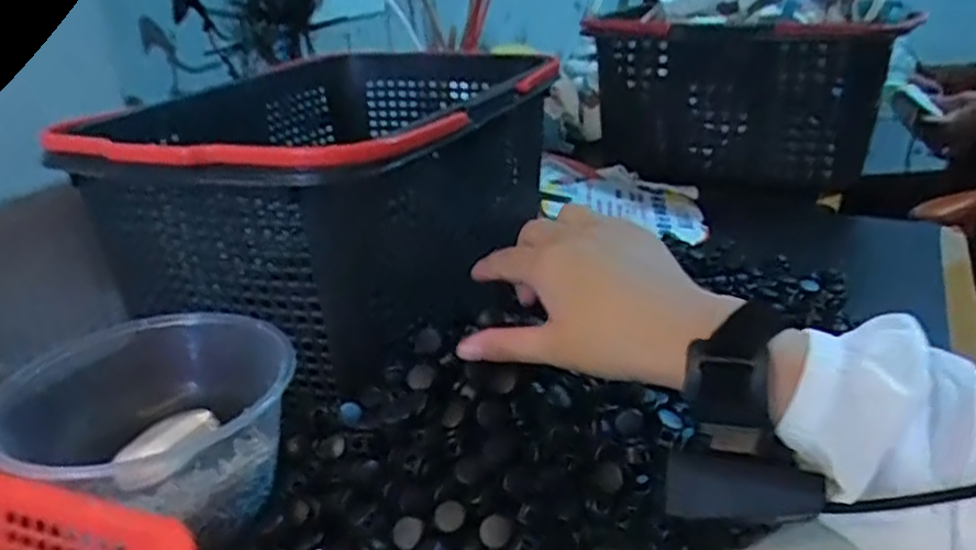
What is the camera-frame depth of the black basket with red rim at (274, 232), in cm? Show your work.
Edge pixels: (77, 188), (558, 62)
True size across the view ≈ 37.0 cm
Apparent size = √((558 − 77)² + (188 − 62)²) = 497 px
Focal length ≈ 750 px
Distance from the camera = focal length × true size ÷ apparent size = 750 × 37.0 ÷ 497 = 55.8 cm
